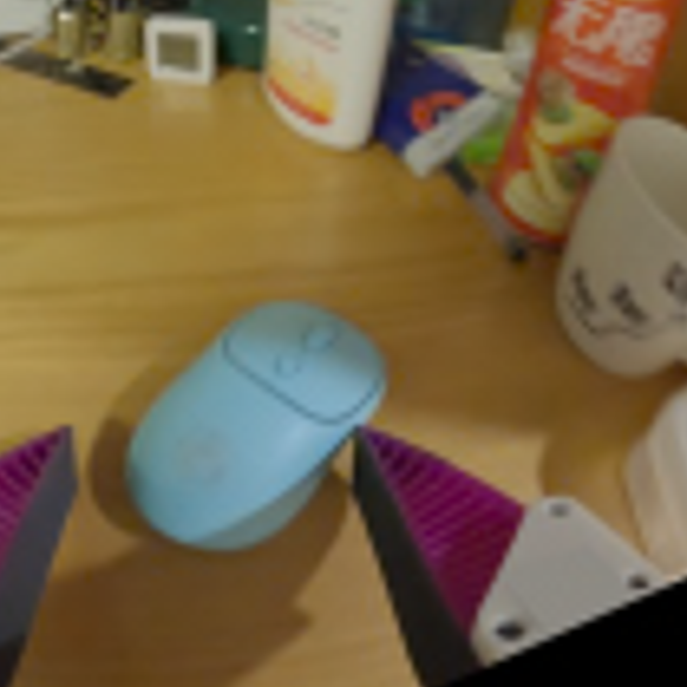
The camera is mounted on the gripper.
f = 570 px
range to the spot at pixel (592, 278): 23.7 cm
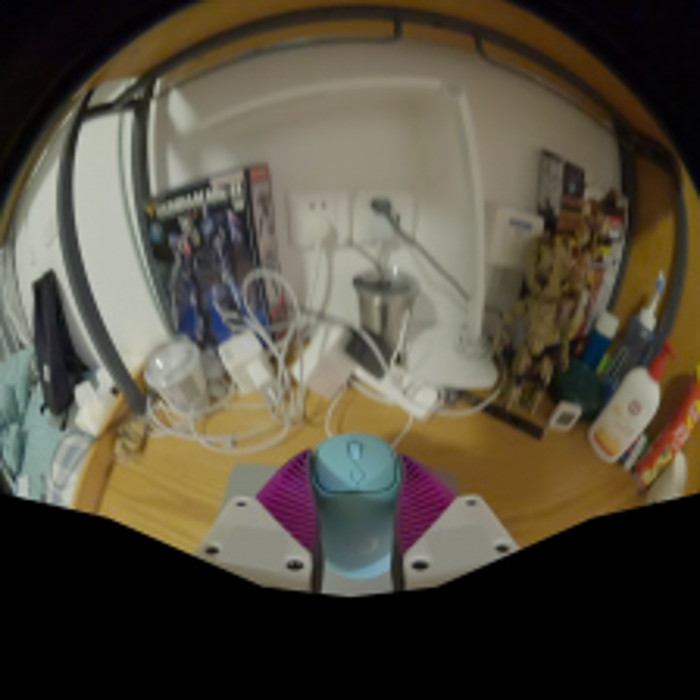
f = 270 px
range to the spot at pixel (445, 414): 34.6 cm
